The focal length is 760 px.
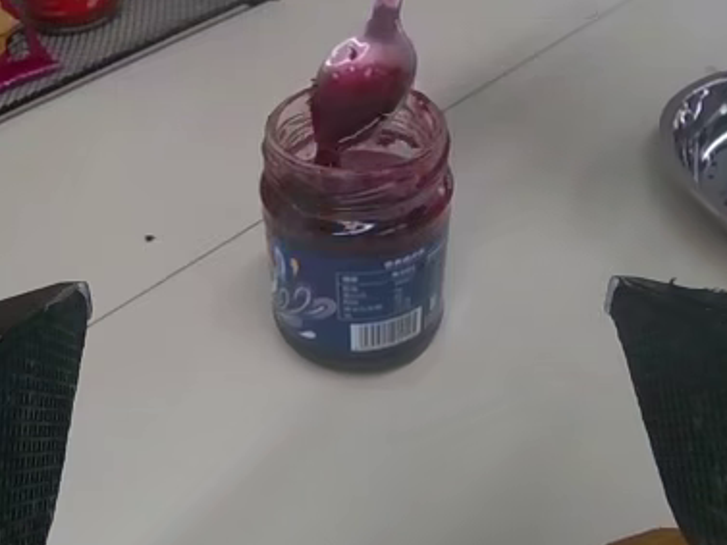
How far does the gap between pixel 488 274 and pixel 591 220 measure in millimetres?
53

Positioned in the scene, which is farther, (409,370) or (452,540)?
(409,370)

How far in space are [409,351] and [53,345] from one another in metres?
0.179

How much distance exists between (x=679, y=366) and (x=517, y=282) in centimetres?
20.2

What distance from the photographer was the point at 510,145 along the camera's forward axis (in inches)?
13.94

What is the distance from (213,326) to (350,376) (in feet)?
0.177

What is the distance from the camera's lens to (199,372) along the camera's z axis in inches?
10.11

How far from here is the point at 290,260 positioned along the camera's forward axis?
0.232 m

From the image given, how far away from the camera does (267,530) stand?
21.5 centimetres

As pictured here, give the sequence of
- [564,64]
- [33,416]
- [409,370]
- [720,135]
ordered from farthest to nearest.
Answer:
[564,64] > [720,135] > [409,370] > [33,416]

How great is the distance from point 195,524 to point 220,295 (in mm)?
93

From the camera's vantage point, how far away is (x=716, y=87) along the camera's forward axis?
0.341 meters

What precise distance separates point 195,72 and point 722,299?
1.212ft

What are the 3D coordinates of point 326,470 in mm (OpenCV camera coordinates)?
(-11, 59, 230)

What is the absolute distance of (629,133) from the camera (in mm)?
361

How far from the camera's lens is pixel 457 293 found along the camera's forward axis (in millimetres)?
285

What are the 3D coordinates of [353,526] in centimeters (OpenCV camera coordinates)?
(-0.3, 7.1, 21.7)

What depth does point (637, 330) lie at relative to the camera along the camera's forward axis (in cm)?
9.8

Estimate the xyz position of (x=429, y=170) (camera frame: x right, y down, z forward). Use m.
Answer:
(0.018, -0.029, 0.222)

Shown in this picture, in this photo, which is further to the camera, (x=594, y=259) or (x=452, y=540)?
(x=594, y=259)

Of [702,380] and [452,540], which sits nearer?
[702,380]

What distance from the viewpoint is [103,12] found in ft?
1.468

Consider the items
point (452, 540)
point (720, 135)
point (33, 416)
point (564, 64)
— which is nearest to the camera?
point (33, 416)
